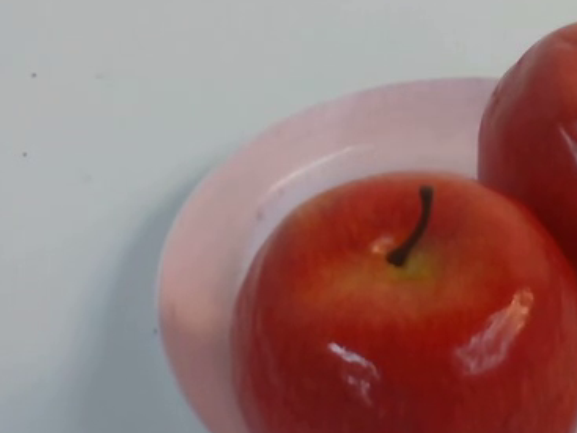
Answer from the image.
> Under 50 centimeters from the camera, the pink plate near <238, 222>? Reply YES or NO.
YES
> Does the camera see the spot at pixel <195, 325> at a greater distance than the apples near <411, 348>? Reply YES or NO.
YES
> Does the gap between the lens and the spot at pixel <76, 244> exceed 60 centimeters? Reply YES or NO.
NO
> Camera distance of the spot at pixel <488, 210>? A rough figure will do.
approximately 21 centimeters
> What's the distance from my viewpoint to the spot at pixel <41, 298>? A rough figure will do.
approximately 29 centimeters
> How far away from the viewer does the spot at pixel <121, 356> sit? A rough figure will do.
approximately 27 centimeters
